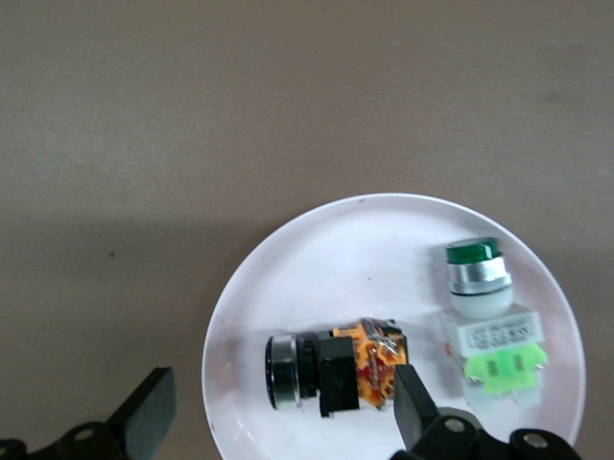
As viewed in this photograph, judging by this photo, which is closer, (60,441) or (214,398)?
(60,441)

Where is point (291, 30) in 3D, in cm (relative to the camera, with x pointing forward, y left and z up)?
(18.9, 1.0, 10.5)

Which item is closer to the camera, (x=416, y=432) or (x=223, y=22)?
(x=416, y=432)

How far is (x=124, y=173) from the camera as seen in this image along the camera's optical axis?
199 millimetres

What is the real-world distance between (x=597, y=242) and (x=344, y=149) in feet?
0.454

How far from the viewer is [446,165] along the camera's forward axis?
0.624 feet

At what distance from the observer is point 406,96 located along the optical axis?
0.618 ft

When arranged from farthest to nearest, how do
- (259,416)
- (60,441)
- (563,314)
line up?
(259,416)
(563,314)
(60,441)

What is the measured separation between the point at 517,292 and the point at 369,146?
0.103 metres

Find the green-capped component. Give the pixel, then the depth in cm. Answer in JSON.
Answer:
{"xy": [480, 311], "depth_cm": 16.8}

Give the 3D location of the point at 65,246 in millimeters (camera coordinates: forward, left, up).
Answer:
(203, 135, -7)

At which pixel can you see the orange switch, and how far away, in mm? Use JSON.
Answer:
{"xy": [330, 368], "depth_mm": 171}

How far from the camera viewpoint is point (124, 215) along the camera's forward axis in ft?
0.657

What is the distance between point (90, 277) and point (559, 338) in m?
0.246

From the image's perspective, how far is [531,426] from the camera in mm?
192

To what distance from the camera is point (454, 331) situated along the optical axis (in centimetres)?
17.2

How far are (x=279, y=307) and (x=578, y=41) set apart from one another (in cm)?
20.1

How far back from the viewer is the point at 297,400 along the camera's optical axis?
0.571 ft

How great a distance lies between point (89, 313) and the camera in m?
0.205
